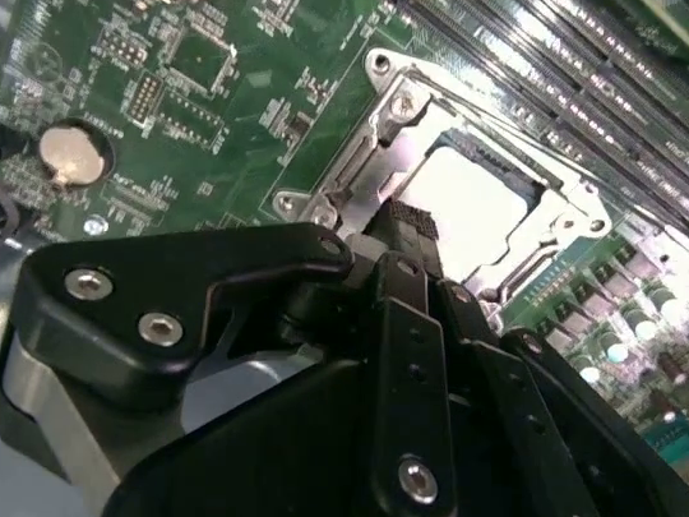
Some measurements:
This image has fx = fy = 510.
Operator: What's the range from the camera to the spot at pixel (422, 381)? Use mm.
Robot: ~84 millimetres.
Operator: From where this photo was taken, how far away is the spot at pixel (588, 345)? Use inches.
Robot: ~8.1 inches.
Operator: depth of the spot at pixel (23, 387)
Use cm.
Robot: ~7.7 centimetres.
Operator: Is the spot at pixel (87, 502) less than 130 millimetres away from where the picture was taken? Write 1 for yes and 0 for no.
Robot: 1
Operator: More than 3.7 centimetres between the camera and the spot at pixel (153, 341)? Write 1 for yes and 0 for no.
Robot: 1
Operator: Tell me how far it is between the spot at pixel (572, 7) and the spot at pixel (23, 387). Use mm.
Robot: ~158 millimetres.
